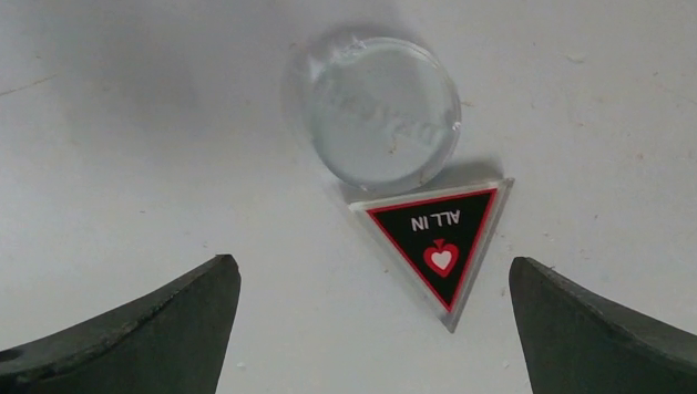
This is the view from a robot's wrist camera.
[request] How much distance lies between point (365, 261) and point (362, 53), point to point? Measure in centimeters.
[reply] 8.7 cm.
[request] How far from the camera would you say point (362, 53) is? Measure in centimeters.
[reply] 19.7 cm.
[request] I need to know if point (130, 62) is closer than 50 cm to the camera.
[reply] Yes.
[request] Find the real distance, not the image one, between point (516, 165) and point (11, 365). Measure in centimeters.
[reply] 18.6 cm.
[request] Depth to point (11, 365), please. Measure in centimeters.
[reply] 7.1 cm.
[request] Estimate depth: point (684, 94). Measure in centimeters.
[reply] 20.6 cm.
